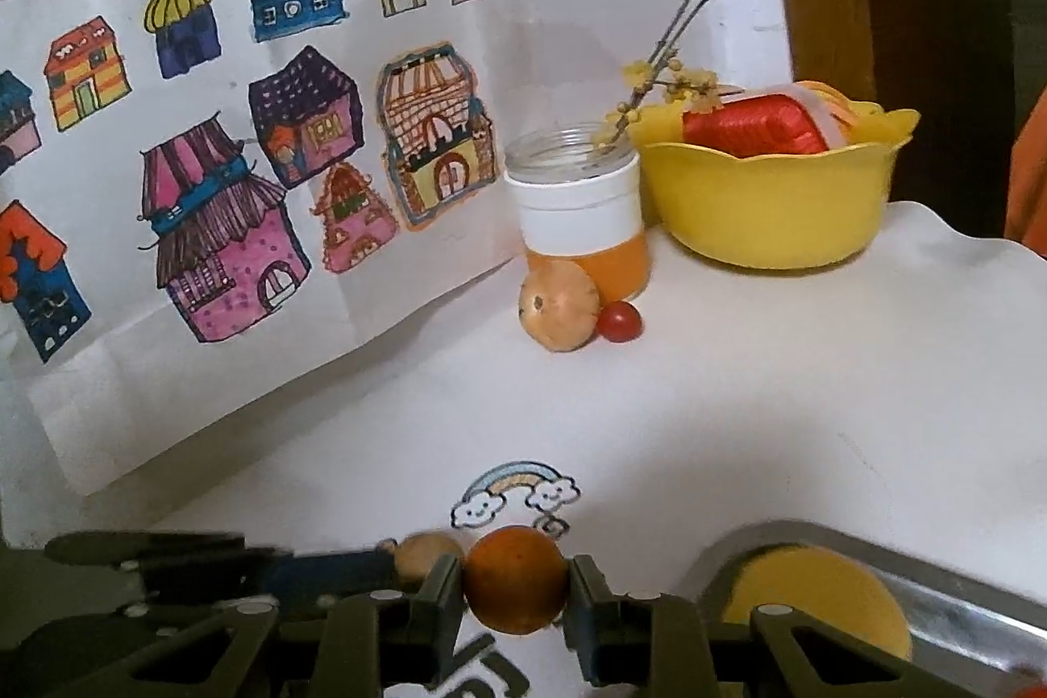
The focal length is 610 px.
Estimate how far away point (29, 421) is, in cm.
24.6
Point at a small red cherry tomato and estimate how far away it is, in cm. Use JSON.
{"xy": [617, 323], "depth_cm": 34.3}
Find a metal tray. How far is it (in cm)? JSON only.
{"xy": [989, 640], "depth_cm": 15.2}
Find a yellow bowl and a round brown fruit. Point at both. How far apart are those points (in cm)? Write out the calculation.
Yellow bowl: pixel (770, 211), depth: about 31.8 cm
Round brown fruit: pixel (514, 571), depth: about 13.0 cm
Difference across the image: about 22.0 cm
Depth difference = 31.8 - 13.0 = 18.8 cm
Distance = sqrt(difference across the image^2 + depth difference^2) = sqrt(22.0^2 + 18.8^2) = 28.9 cm
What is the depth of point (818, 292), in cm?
35.0
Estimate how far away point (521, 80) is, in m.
0.350
